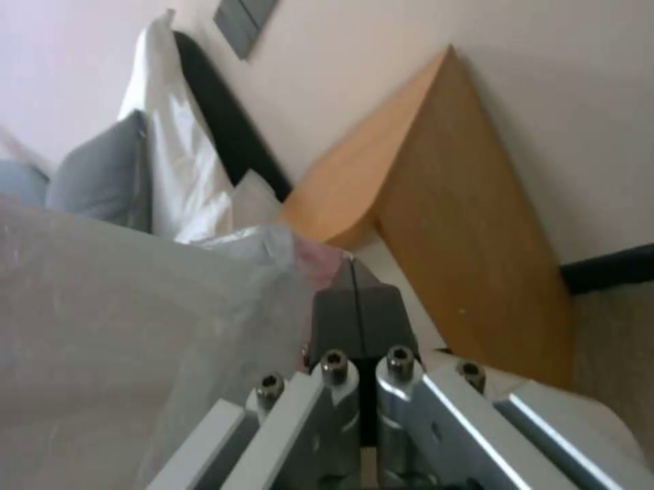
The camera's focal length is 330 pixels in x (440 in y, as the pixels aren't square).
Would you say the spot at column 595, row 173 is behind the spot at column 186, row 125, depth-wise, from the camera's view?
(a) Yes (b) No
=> b
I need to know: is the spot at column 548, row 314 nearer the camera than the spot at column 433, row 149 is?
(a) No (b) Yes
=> a
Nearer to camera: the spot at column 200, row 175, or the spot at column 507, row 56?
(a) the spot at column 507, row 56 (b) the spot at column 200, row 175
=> a
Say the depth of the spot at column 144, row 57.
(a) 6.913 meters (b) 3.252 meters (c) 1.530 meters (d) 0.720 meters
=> d
